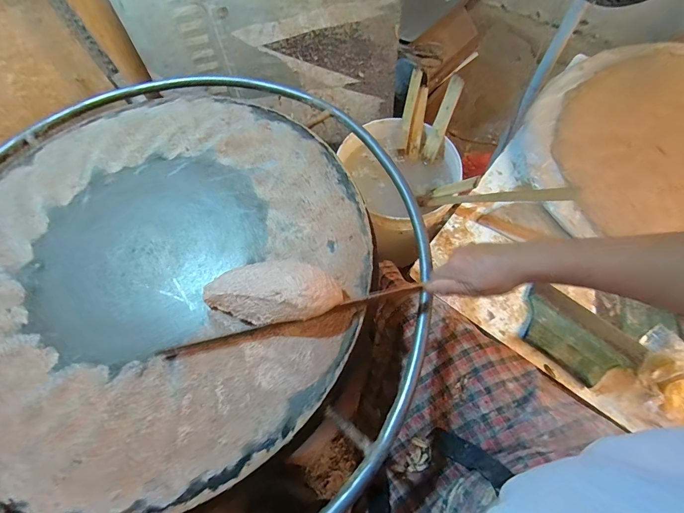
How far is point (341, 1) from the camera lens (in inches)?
29.21

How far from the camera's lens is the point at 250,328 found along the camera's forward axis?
17.19 inches

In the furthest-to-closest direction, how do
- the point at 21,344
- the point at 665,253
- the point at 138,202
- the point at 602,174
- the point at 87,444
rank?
the point at 602,174 > the point at 138,202 > the point at 21,344 > the point at 87,444 > the point at 665,253

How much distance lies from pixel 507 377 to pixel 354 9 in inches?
31.44

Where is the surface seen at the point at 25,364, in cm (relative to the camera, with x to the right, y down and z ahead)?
(-40.5, 13.8, 43.4)

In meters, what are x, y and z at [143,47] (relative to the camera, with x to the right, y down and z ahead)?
(-0.448, -0.473, 0.767)

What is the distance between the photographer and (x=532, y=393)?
470 mm

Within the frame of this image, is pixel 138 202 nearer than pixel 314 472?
Yes

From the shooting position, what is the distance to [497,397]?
0.48m

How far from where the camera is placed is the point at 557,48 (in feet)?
3.15

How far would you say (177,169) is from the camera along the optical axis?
558mm

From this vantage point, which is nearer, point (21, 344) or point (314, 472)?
point (21, 344)

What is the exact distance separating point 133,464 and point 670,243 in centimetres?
59.9

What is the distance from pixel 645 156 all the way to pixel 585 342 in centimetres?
42.1

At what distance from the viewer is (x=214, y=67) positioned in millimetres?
815

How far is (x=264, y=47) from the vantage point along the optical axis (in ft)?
2.63

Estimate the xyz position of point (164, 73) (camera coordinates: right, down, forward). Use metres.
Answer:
(-0.426, -0.440, 0.814)

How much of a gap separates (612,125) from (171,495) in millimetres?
1004

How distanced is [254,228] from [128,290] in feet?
0.62

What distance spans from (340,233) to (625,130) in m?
0.69

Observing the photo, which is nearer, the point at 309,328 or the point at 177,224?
the point at 309,328

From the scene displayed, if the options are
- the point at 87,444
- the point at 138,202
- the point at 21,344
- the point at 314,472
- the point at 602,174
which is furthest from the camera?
the point at 314,472

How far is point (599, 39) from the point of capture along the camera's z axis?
1822mm
